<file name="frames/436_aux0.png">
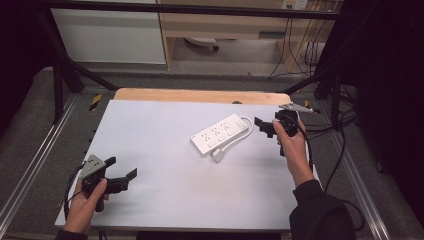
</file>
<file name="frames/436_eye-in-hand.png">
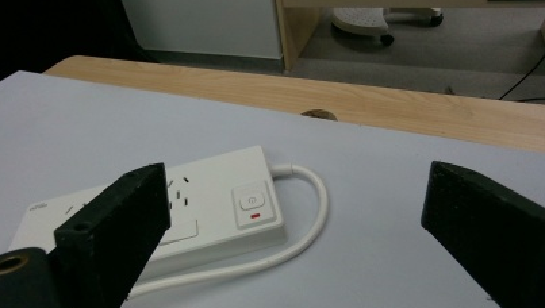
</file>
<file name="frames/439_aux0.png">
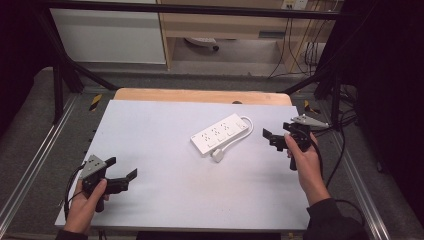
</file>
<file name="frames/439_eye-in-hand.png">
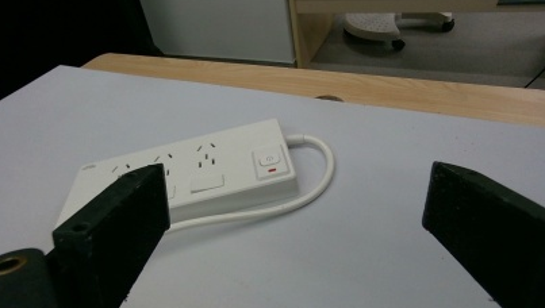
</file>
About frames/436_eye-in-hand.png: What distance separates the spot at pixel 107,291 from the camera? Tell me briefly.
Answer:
Maybe 6.3 cm.
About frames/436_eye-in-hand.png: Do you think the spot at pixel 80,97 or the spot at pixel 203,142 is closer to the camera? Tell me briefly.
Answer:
The spot at pixel 203,142 is closer to the camera.
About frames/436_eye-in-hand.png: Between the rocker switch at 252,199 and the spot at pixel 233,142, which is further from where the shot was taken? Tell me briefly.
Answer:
The spot at pixel 233,142 is further away.
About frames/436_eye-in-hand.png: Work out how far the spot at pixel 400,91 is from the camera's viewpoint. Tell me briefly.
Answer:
I'd say 36.0 cm.
